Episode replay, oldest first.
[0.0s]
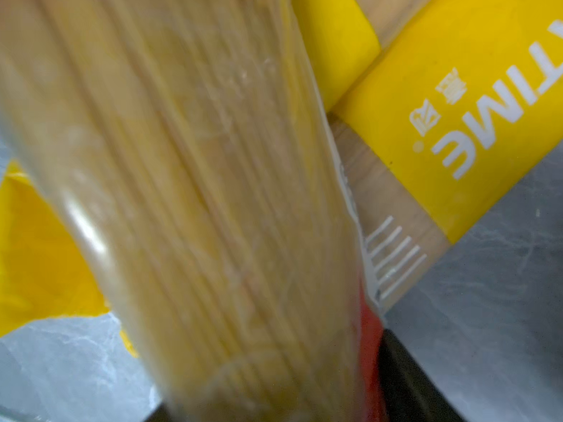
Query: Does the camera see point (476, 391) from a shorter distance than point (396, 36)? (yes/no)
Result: No.
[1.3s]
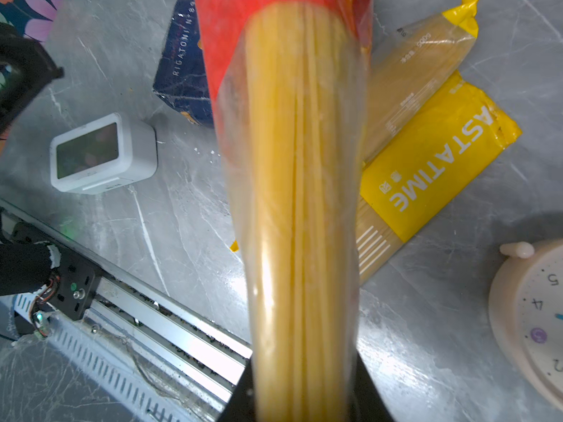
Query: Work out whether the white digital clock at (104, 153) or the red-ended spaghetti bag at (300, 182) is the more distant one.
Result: white digital clock
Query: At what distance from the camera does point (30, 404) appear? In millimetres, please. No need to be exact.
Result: 374
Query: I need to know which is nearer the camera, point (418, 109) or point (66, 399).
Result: point (418, 109)
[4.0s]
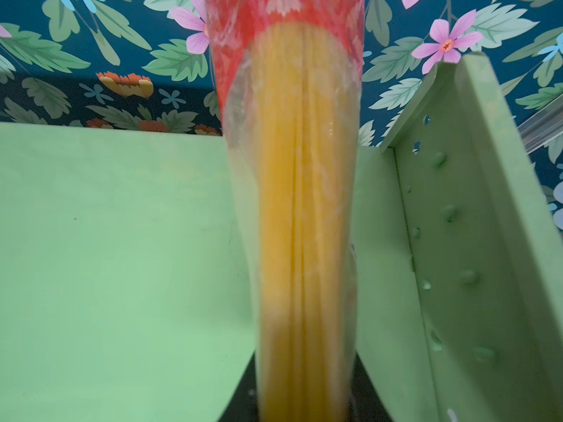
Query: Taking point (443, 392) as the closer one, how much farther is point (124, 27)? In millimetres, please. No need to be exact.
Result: 135
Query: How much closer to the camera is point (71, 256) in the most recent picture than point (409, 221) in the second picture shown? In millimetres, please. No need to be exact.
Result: 62
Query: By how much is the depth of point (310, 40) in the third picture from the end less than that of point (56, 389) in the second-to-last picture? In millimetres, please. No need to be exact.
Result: 289
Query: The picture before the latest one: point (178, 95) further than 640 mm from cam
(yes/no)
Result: No.
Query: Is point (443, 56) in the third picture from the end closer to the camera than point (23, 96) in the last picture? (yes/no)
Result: Yes.
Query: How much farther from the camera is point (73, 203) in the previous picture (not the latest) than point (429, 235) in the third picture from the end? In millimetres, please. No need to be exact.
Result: 322
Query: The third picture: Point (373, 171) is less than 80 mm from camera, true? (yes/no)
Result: No.
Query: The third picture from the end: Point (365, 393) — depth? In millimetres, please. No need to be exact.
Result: 66
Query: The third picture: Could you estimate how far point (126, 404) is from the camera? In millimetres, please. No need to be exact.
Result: 125
